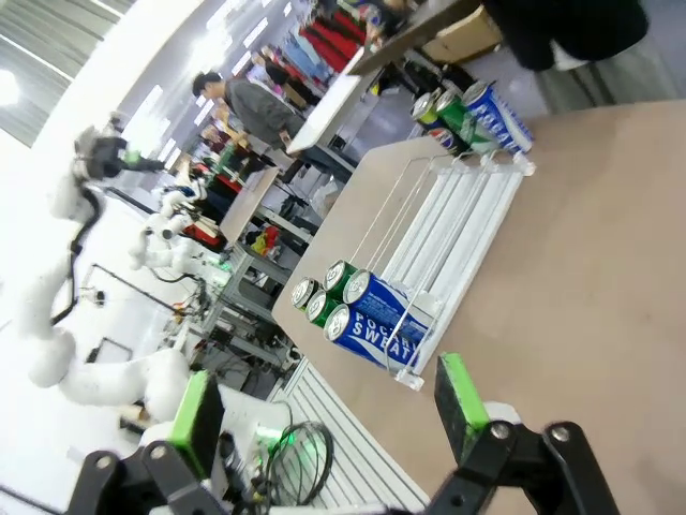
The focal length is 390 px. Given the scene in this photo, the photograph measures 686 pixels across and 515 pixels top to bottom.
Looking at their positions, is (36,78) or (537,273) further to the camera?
(36,78)

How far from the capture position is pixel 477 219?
0.583 m

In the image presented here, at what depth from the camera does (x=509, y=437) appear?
97 millimetres

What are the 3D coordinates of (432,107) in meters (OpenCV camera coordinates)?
(0.156, -0.278, 0.636)

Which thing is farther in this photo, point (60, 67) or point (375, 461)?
point (60, 67)

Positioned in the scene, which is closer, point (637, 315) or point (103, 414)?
point (637, 315)

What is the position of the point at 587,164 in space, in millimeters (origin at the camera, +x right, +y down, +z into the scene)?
(333, -138, 447)

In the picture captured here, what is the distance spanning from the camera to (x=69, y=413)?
2659mm

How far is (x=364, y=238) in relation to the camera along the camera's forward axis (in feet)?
2.906

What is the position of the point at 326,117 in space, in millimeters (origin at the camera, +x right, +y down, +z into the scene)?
(-97, -830, 2074)

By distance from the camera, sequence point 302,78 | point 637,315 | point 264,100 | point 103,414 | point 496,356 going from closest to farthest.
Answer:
point 637,315, point 496,356, point 264,100, point 103,414, point 302,78

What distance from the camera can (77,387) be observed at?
0.745 metres

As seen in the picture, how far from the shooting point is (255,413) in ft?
3.154

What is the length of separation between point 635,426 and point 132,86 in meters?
4.524

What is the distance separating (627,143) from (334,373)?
0.612 m

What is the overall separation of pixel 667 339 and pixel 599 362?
0.076 metres

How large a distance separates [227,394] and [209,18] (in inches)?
168.50

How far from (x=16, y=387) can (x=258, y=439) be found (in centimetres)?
304.5

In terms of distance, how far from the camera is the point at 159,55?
351.4cm

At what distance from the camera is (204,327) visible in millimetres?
2609

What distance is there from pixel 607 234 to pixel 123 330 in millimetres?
2823

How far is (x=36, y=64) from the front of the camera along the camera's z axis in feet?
8.713

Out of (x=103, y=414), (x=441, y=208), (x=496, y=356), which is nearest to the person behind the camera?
(x=496, y=356)
